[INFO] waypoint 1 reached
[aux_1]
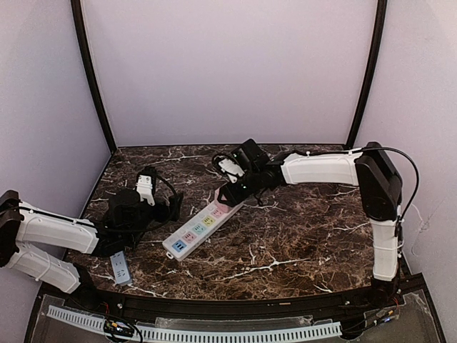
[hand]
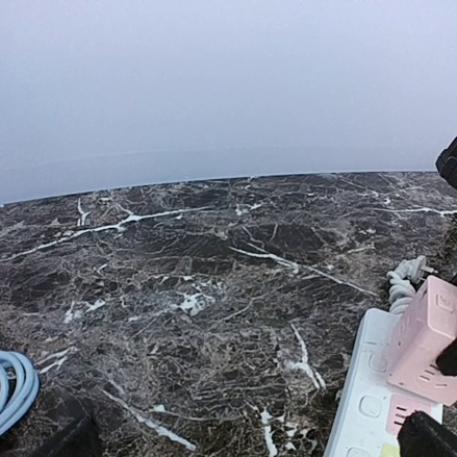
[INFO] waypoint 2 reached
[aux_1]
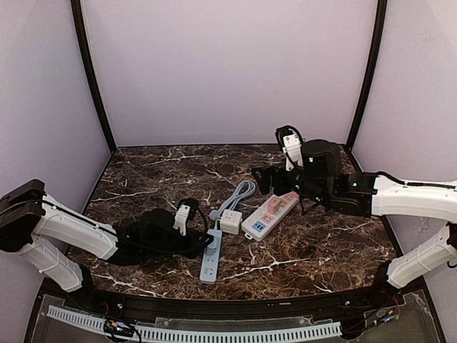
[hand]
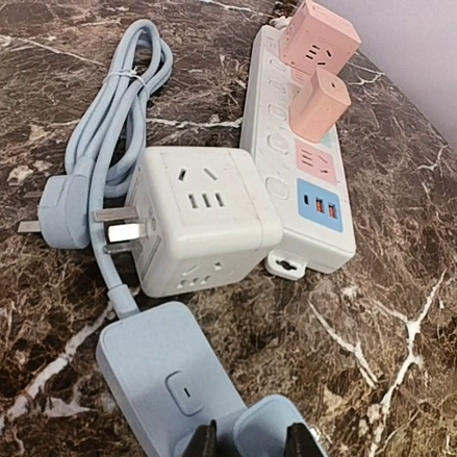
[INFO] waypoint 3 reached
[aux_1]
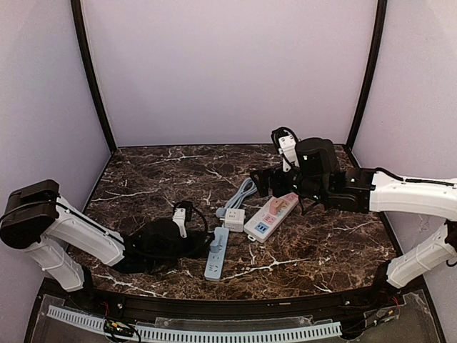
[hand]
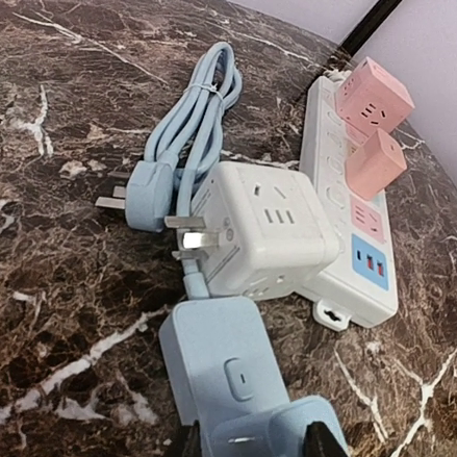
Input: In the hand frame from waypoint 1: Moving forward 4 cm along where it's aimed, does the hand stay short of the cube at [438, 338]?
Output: Yes.
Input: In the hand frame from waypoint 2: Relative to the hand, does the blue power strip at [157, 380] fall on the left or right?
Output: Left.
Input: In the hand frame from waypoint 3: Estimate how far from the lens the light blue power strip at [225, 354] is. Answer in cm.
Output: 13.4 cm.
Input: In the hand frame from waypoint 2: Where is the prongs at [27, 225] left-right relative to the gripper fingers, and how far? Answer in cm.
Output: 11.4 cm to the left.
